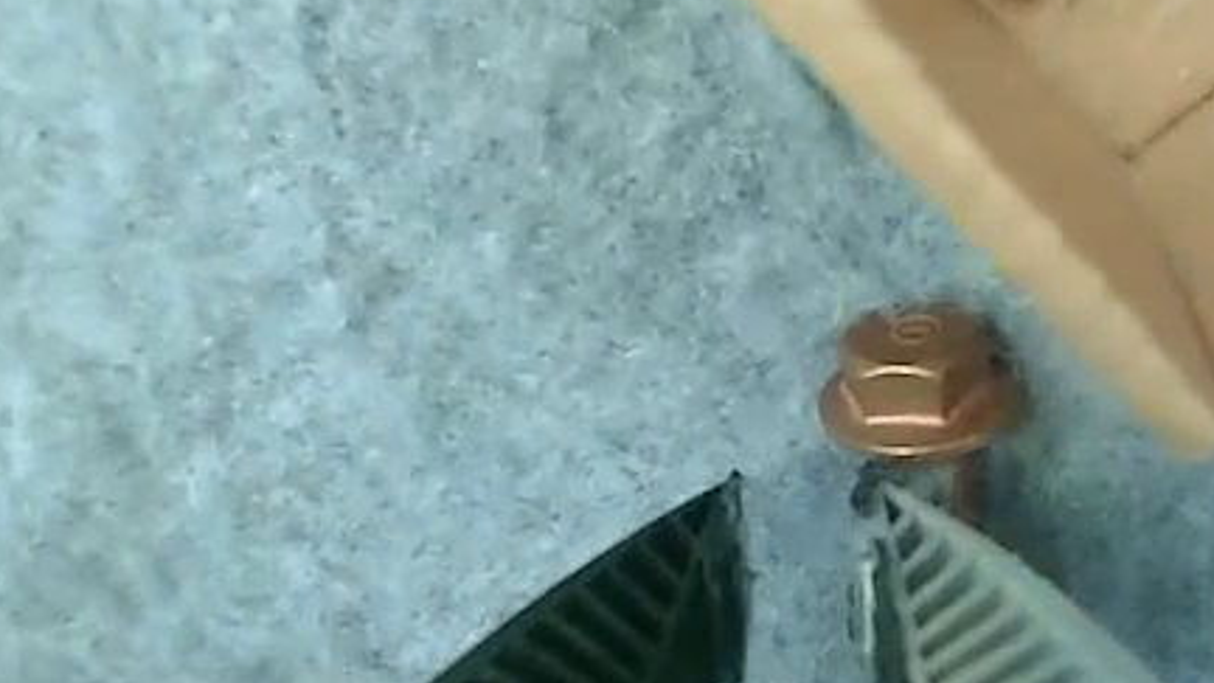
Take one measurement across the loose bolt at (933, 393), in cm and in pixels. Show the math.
Real size ≈ 1.9 cm
Opposite edges: (841, 338), (1003, 435)
Size in the image = √((1003 − 841)² + (435 − 338)²) = 189 px
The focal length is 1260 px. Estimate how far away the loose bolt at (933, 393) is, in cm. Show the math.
Distance from the camera = focal length × real size / size in the image = 1260 × 1.9 / 189 = 12.7 cm
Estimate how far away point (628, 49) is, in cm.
12.8
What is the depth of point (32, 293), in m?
0.143
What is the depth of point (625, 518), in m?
0.149
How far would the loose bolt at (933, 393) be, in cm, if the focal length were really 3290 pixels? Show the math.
Distance from the camera = focal length × real size / size in the image = 3290 × 1.9 / 189 = 33.1 cm
